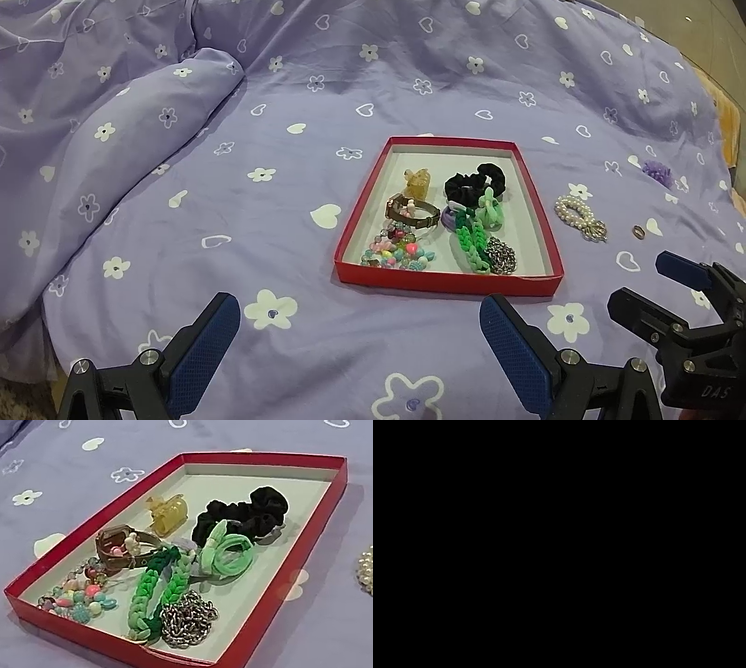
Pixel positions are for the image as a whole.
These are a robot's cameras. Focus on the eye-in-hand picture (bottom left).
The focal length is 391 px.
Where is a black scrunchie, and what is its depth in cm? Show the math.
Location: (245, 509)
Edge pixels: (192, 533), (287, 506)
Size in the image = √((287 − 192)² + (533 − 506)²) = 99 px
Real size ≈ 8.6 cm
Distance = focal length × real size ÷ size in the image = 391 × 8.6 ÷ 99 = 34.0 cm
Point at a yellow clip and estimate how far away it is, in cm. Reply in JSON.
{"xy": [168, 513], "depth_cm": 36.7}
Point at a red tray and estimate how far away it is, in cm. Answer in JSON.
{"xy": [121, 649], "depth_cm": 22.4}
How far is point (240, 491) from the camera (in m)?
0.413
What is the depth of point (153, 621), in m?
0.253
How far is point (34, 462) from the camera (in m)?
0.577
